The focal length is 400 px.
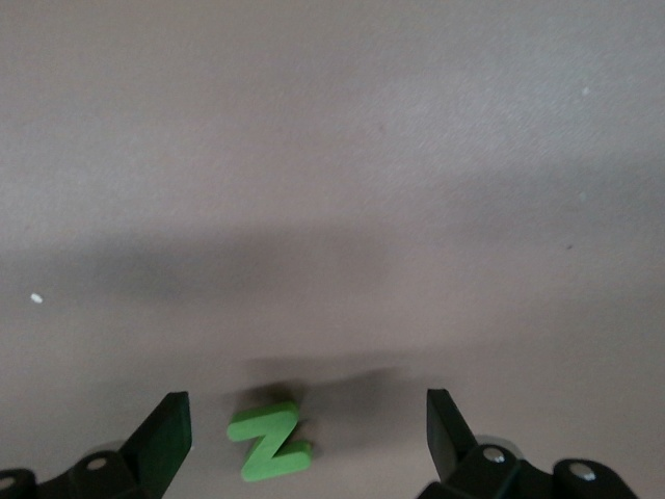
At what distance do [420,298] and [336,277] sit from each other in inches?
1.47

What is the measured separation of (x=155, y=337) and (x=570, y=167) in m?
0.192

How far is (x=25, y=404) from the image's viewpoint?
0.184 m

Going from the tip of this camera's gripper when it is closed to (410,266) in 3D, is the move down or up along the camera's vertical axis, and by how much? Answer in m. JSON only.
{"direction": "up", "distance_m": 0.053}

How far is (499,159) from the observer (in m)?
0.165

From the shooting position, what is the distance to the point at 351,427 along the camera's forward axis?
0.599 feet

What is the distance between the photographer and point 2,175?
169 mm

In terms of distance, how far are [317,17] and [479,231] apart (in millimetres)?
109

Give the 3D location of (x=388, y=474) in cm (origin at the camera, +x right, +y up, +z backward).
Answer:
(2.5, -10.4, -18.6)

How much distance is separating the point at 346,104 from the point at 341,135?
1.2 centimetres

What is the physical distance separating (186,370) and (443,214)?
132mm

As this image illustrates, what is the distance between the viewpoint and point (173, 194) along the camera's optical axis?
6.63 inches

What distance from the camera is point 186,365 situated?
179 mm

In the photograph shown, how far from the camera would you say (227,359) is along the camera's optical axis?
0.586 ft

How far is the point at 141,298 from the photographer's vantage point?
17.5 cm

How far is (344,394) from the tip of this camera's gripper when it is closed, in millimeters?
23

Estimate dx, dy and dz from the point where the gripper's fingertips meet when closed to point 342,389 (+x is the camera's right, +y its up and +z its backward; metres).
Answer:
(0.014, -0.002, -0.016)

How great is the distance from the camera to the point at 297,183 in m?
0.167

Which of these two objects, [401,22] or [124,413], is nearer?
[401,22]

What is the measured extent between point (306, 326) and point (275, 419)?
0.041m

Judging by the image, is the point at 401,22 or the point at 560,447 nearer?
the point at 401,22

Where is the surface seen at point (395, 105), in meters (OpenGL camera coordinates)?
(0.024, 0.059, -0.162)

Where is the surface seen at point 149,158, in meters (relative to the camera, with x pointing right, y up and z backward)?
(-0.077, 0.039, -0.167)

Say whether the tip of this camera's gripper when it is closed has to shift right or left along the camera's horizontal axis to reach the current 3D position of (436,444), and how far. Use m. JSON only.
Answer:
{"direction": "right", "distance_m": 0.045}
